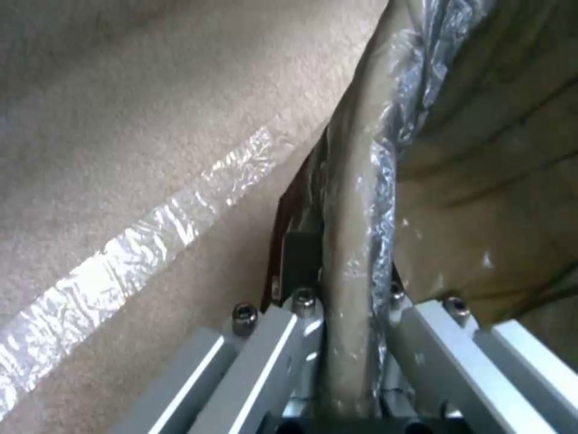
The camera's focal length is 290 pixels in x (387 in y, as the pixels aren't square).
Input: how far away is the spot at [54, 386] from the camera in this shot
Give it in inches.
Output: Around 8.0 in.
Input: how far away is the spot at [141, 139] from the camera in this shot
Give it in inches.
Output: Around 10.7 in.
Input: how far away is the spot at [5, 142] from the camera in this shot
Give it in inches.
Output: Around 9.0 in.
